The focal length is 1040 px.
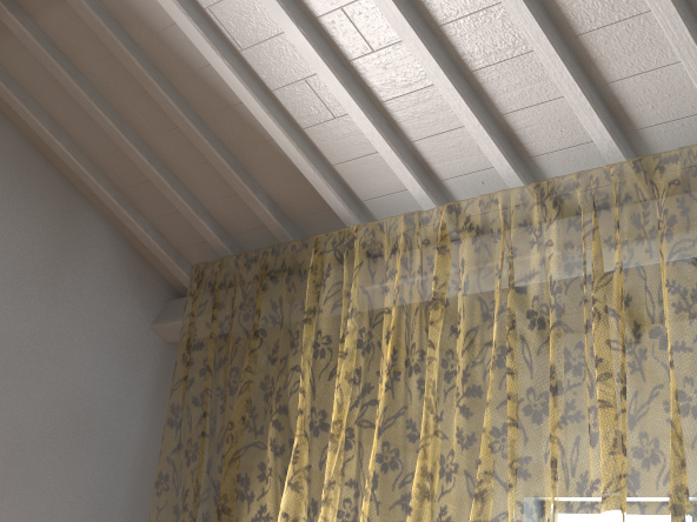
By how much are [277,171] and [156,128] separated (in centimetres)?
59

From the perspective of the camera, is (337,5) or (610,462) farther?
(610,462)

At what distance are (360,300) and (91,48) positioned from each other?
32.2ft

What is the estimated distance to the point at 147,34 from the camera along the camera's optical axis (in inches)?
164

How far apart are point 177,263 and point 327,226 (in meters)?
1.03

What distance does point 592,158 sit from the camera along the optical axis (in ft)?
11.9

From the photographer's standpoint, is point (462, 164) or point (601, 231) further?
point (601, 231)

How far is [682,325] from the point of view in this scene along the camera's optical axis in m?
11.4

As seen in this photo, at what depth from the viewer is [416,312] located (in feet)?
39.8

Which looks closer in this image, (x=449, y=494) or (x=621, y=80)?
(x=621, y=80)

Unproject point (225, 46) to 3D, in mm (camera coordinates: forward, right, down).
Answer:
(3994, -472, -825)

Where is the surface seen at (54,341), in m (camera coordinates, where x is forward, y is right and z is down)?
(5.05, -1.39, 0.38)

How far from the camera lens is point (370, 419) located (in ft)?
45.7

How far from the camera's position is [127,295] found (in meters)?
5.37

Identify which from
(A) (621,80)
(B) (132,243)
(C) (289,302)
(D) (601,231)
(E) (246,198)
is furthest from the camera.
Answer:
(C) (289,302)

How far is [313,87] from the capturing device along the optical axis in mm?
3974

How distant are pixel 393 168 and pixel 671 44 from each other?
1278mm

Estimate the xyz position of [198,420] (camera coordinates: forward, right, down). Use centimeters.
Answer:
(1536, -215, 229)

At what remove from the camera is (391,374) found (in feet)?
45.6

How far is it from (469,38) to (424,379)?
10485mm

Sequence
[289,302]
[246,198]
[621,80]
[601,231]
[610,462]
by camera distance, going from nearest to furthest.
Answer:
[621,80], [246,198], [601,231], [289,302], [610,462]

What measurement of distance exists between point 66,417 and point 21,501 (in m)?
0.42

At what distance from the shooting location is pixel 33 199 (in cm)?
507
